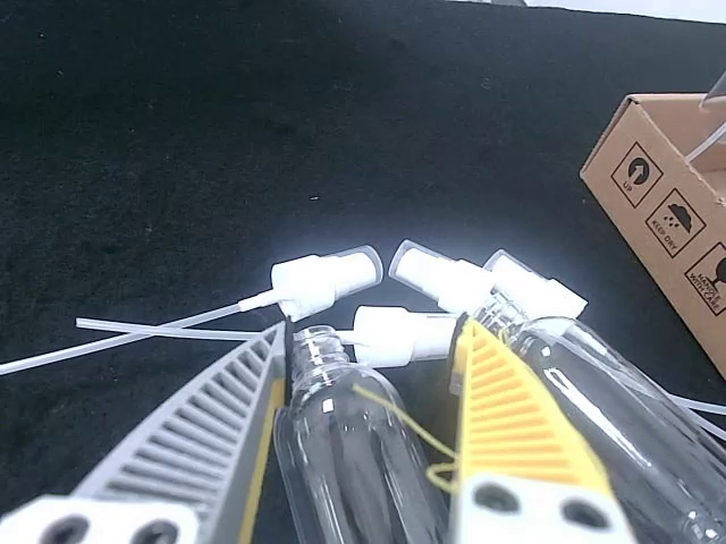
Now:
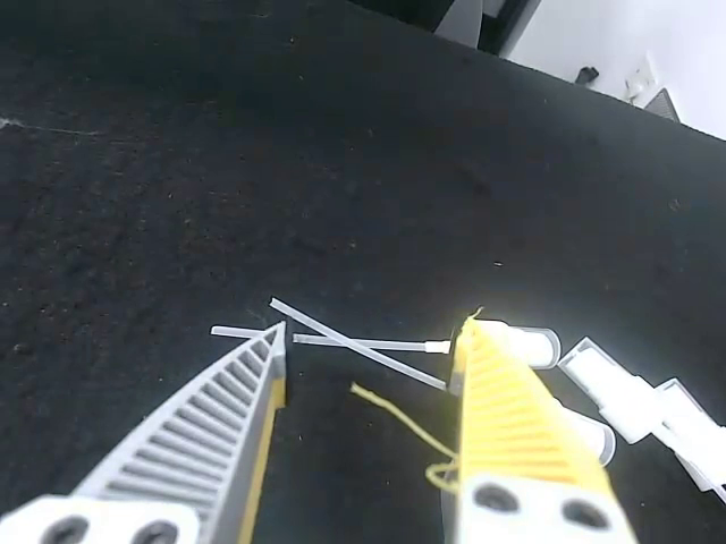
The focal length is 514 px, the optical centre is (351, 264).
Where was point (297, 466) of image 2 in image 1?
hidden
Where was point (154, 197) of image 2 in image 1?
out of view
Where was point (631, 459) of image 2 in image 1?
hidden
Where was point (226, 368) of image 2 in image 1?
on the gripper
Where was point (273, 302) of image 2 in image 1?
[66, 317]
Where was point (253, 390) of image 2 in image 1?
on the gripper
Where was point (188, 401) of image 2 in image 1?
on the gripper
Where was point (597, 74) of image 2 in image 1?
out of view
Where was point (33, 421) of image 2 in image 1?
out of view
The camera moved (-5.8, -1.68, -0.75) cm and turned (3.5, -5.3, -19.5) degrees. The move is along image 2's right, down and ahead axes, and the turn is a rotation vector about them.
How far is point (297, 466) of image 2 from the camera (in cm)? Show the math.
Same point in image 1: hidden, so can't triangulate
Depth ≈ 17.6 cm
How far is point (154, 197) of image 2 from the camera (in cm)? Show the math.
Same point in image 1: out of view, so can't triangulate
Depth ≈ 22.2 cm
